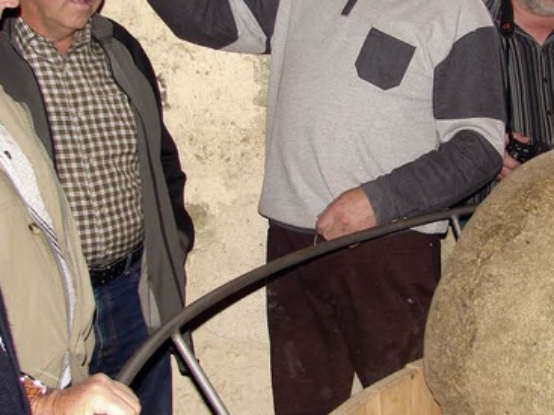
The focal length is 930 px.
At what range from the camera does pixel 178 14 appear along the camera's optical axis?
8.09 ft

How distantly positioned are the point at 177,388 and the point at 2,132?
1.28m

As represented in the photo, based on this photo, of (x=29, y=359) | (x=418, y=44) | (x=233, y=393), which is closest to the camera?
(x=29, y=359)

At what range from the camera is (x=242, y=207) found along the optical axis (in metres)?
2.72

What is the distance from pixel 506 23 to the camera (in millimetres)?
2953

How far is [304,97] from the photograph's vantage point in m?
2.41

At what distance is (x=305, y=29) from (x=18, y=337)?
1231 millimetres

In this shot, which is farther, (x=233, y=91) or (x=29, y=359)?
(x=233, y=91)

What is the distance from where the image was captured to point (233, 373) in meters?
2.78

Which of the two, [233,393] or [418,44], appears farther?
[233,393]

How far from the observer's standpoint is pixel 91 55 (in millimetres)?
2309

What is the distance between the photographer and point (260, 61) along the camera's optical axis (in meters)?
2.64

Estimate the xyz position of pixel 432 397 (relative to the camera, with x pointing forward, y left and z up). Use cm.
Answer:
(197, -33, -41)

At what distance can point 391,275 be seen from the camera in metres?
2.45

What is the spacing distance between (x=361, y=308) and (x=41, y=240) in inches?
42.0

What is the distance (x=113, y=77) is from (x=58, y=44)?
0.15m

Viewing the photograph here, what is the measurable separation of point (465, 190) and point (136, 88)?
0.87 m

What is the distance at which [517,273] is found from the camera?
170 centimetres

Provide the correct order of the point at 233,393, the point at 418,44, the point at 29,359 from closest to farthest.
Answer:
1. the point at 29,359
2. the point at 418,44
3. the point at 233,393

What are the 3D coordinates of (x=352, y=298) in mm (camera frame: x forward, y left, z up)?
(2479, -202, -242)

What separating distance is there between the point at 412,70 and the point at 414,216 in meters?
0.41

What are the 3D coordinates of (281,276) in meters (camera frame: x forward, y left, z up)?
(2.56, -0.01, -0.19)

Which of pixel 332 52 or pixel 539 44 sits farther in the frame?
pixel 539 44
